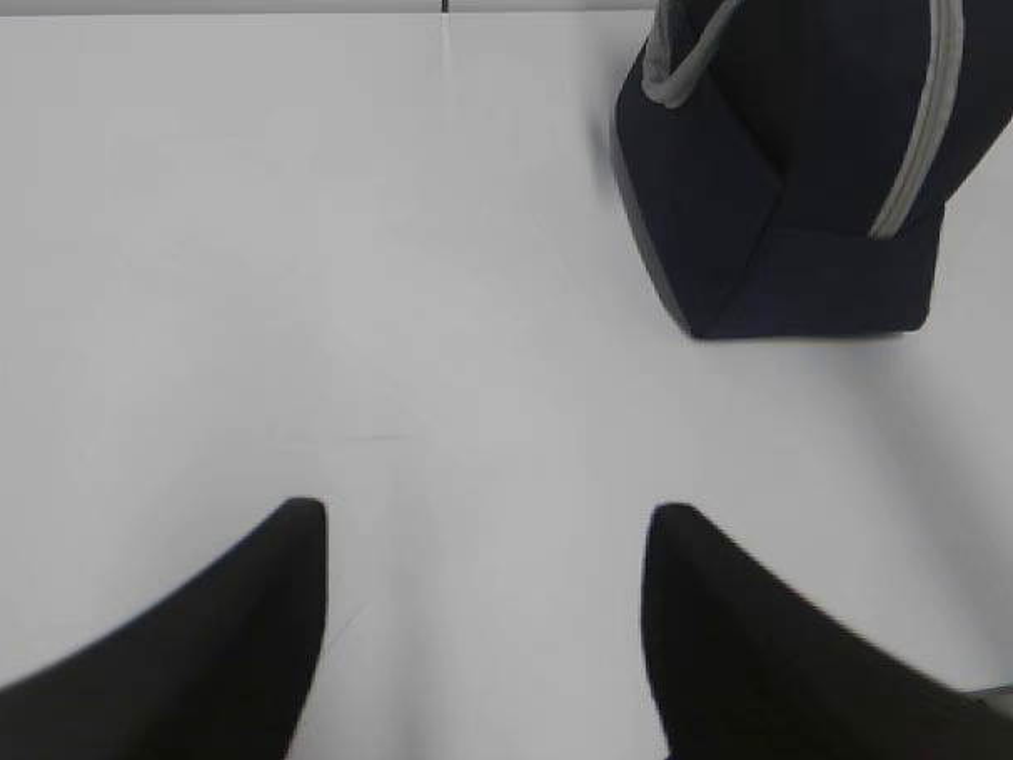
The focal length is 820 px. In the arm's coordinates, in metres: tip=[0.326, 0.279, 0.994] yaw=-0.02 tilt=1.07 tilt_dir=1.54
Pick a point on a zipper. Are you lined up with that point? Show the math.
Zipper: pixel (892, 212)
Going straight down, the gripper lands: below the picture
Offset right in the picture ≈ 0.204 m
Offset up in the picture ≈ 0.277 m
Picture right, in the arm's axes = (cos(yaw), sin(yaw)) = (cos(-0.02), sin(-0.02)) = (1.000, -0.020)
Picture up, in the arm's axes = (-sin(yaw), cos(yaw)) = (0.020, 1.000)
Move = offset right * picture right + offset up * picture up = 0.204 * (1.000, -0.020) + 0.277 * (0.020, 1.000) = (0.210, 0.273) m
Goal = tip + move = (0.326, 0.279) + (0.210, 0.273) = (0.536, 0.552) m
Distance to move = sqrt(0.210^2 + 0.273^2) = 0.344 m
Lined up (within 0.02 m)? 0.344 >= 0.02, so no
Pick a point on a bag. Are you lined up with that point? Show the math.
Bag: pixel (800, 137)
Going straight down, the gripper lands: below the picture
Offset right in the picture ≈ 0.150 m
Offset up in the picture ≈ 0.287 m
Picture right, in the arm's axes = (cos(yaw), sin(yaw)) = (cos(-0.02), sin(-0.02)) = (1.000, -0.020)
Picture up, in the arm's axes = (-sin(yaw), cos(yaw)) = (0.020, 1.000)
Move = offset right * picture right + offset up * picture up = 0.150 * (1.000, -0.020) + 0.287 * (0.020, 1.000) = (0.156, 0.284) m
Goal = tip + move = (0.326, 0.279) + (0.156, 0.284) = (0.482, 0.563) m
Distance to move = sqrt(0.156^2 + 0.284^2) = 0.324 m
Lined up (within 0.02 m)? 0.324 >= 0.02, so no
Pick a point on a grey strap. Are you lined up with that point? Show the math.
Grey strap: pixel (670, 87)
Going straight down, the gripper lands: below the picture
Offset right in the picture ≈ 0.107 m
Offset up in the picture ≈ 0.383 m
Picture right, in the arm's axes = (cos(yaw), sin(yaw)) = (cos(-0.02), sin(-0.02)) = (1.000, -0.020)
Picture up, in the arm's axes = (-sin(yaw), cos(yaw)) = (0.020, 1.000)
Move = offset right * picture right + offset up * picture up = 0.107 * (1.000, -0.020) + 0.383 * (0.020, 1.000) = (0.115, 0.381) m
Goal = tip + move = (0.326, 0.279) + (0.115, 0.381) = (0.441, 0.660) m
Distance to move = sqrt(0.115^2 + 0.381^2) = 0.398 m
Lined up (within 0.02 m)? 0.398 >= 0.02, so no
